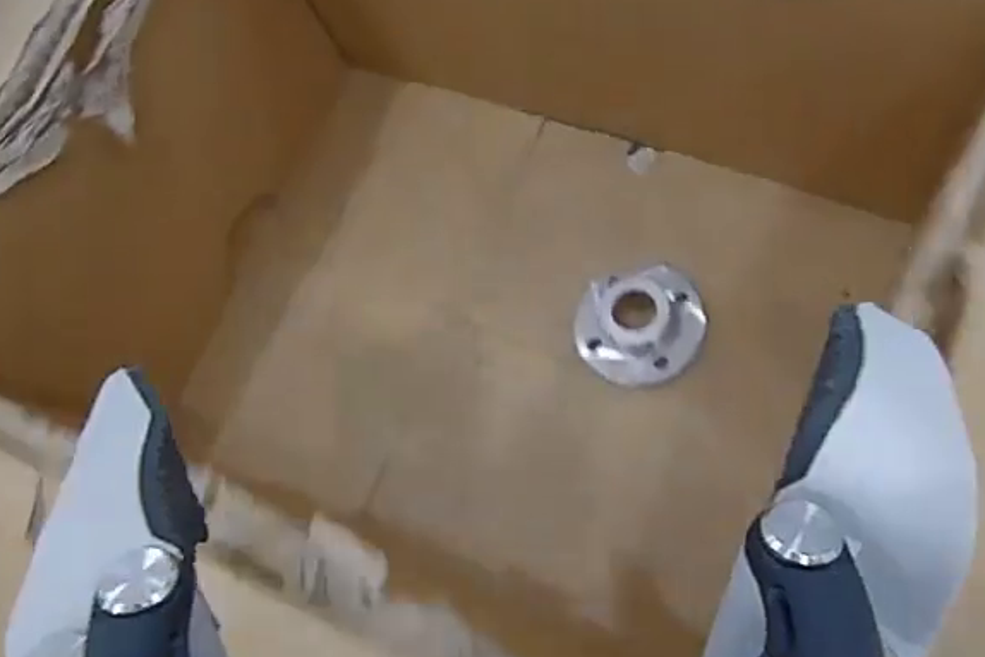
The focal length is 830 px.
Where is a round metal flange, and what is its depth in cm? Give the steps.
Pixel: (639, 328)
Edge pixels: (576, 343), (705, 313)
Span in the image = √((705 − 576)² + (343 − 313)²) = 132 px
Real span ≈ 5.8 cm
Depth = focal length × real span / span in the image = 830 × 5.8 / 132 = 36.5 cm
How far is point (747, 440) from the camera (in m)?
0.34
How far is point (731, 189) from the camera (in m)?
0.38
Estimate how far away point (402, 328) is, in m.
0.39
